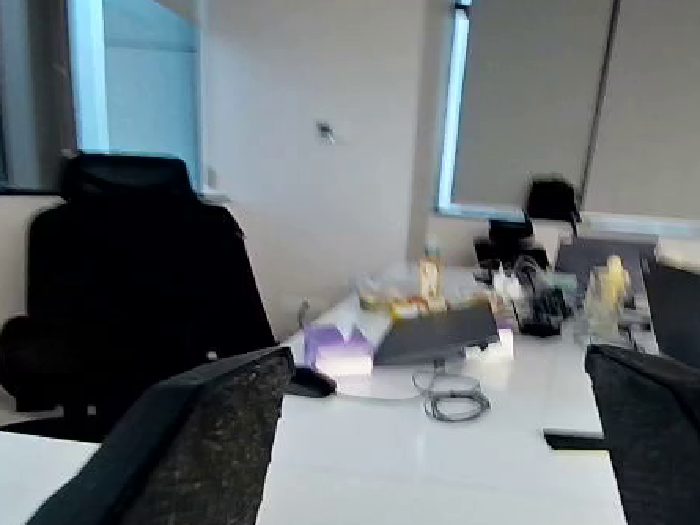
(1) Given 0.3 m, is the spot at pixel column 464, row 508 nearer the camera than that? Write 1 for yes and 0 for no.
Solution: 0
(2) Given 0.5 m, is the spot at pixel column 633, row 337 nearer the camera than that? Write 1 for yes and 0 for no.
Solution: 0
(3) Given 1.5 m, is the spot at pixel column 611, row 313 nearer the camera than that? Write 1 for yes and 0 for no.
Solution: 1
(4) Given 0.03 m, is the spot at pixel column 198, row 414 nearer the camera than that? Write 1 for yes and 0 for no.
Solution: 0
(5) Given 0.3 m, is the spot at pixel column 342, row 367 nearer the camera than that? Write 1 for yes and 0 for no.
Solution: 0
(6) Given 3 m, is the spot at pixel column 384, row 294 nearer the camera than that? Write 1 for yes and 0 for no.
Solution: 1
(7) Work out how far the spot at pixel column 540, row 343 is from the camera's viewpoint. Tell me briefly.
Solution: About 0.99 m from the camera.
